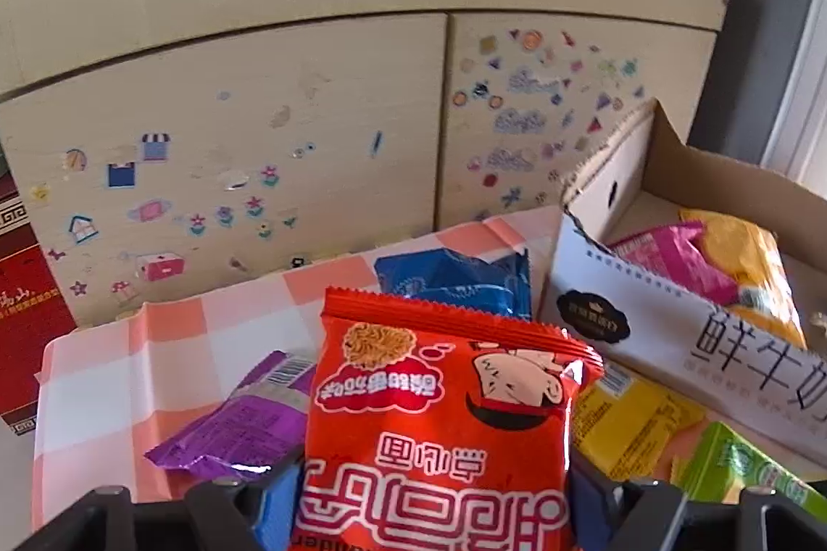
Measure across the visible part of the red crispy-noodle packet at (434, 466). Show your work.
Real span ~ 6.3 cm
Opposite edges: (305, 445), (567, 488)
Span in pixels = sqrt((567 - 305)**2 + (488 - 445)**2) = 266 px
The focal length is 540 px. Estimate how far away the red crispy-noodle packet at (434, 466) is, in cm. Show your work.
Distance = focal length * real span / span in pixels = 540 * 6.3 / 266 = 12.8 cm
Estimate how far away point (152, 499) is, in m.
0.205
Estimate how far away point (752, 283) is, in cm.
25.7
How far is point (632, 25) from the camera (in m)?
0.336
